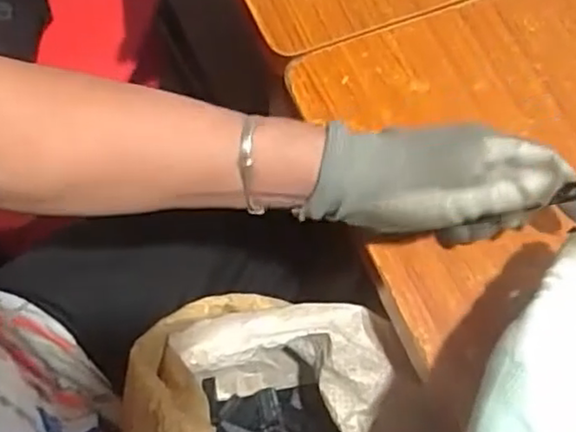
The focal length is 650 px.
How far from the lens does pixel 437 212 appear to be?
0.345 m

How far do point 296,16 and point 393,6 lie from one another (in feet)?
0.250

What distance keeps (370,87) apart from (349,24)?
5.7 centimetres

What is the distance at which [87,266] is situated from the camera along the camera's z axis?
0.537 metres

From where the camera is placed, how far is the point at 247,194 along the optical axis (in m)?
0.367

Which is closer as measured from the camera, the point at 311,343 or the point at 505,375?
the point at 505,375

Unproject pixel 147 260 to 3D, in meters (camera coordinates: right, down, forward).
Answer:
(-0.115, 0.037, 0.551)

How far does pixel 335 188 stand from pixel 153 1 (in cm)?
54.9

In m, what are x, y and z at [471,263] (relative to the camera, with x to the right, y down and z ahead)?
(0.123, 0.031, 0.422)

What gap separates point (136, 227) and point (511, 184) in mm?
330

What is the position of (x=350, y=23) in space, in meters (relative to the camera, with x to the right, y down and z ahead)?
(0.049, -0.148, 0.491)

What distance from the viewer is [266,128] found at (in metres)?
0.354

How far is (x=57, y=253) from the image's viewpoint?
21.11 inches

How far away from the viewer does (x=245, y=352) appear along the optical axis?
1.506 ft

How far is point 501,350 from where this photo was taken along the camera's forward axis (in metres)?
0.314

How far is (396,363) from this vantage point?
485 mm

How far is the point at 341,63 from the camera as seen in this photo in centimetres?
47.6

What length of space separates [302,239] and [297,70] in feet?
0.560

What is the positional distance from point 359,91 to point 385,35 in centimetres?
5.4

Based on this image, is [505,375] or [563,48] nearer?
[505,375]
